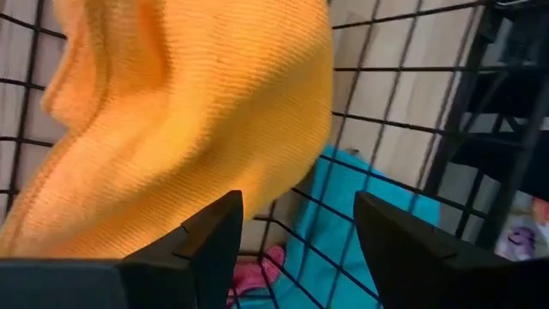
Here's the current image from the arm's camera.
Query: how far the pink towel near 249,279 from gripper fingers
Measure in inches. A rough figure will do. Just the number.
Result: 5
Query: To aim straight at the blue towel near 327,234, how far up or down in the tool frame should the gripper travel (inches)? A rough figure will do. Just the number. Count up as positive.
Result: -3
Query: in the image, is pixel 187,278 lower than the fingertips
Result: yes
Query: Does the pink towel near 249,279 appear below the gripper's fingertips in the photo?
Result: yes
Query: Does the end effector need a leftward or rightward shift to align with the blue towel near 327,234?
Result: right
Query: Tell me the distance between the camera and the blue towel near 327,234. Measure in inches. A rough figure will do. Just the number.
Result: 9
